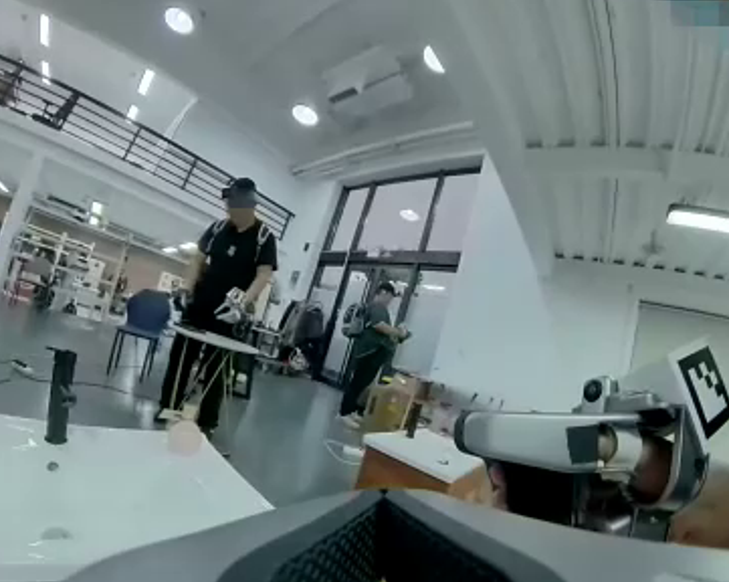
Q: How far does the camera sit from pixel (x=477, y=483) (m)?
A: approximately 1.12 metres
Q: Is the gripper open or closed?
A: Can't tell from this view
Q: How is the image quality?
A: The room is brightly lit, but the image is soft and lacks fine detail.
Q: depth from camera for the spot at (x=188, y=435)
(Unit: m)
A: approximately 0.58 metres
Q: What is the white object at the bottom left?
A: A sink basin
Q: Depth reading at pixel (x=330, y=81) (m)?
A: approximately 4.96 metres
